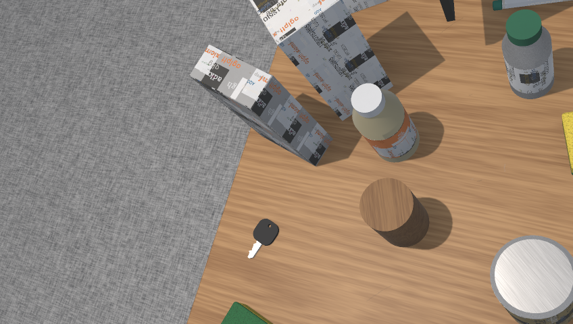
The spot at pixel column 531, row 296 and the bottle at column 528, row 55 are 22.4 cm apart.
The 3D distance between the key at column 263, row 235 and the spot at pixel column 491, row 63 comes to 31.3 cm.
Checking the key at column 263, row 235 against the box at column 261, row 103, the farther from the camera turns out to be the key.
The image puts the cylinder at column 394, row 212 at a depth of 63.0 cm.
